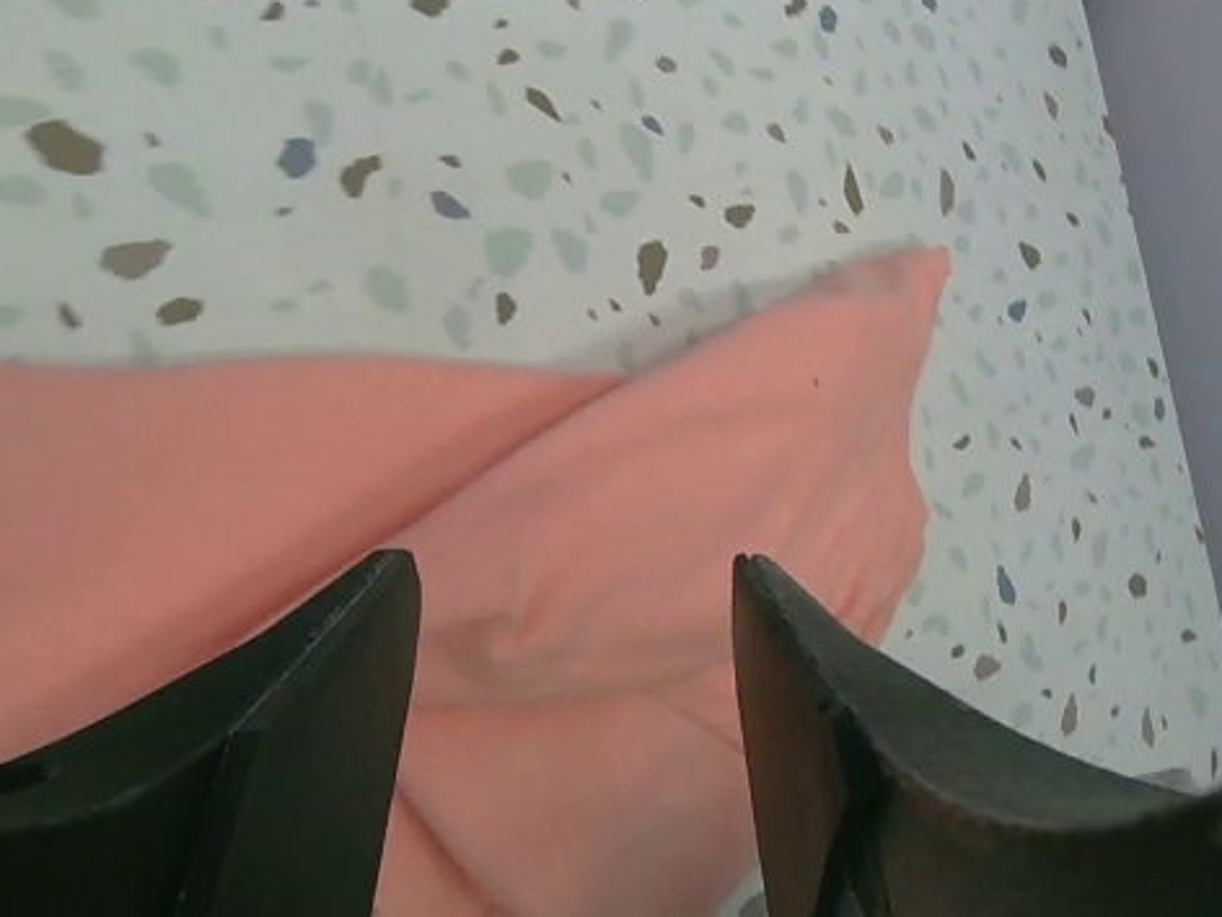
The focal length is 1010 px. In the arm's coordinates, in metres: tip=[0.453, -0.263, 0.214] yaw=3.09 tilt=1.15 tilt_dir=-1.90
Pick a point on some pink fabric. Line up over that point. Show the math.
Pink fabric: pixel (22, 547)
Where the gripper would land: (250, 605)
Offset right in the image ≈ -0.064 m
Offset up in the image ≈ 0.015 m
Image right, in the arm's axes = (cos(yaw), sin(yaw)) = (cos(3.09), sin(3.09)) = (-0.999, 0.052)
Image up, in the arm's axes = (-sin(yaw), cos(yaw)) = (-0.052, -0.999)
Move = offset right · image right + offset up · image up = -0.064 · (-0.999, 0.052) + 0.015 · (-0.052, -0.999) = (0.063, -0.018) m
New position = tip + move = (0.453, -0.263) + (0.063, -0.018) = (0.516, -0.281) m
Length of the move = √(0.063² + (-0.018)²) = 0.066 m
Lined up to begin with (within 0.02 m)? 0.066 ≥ 0.02, so no
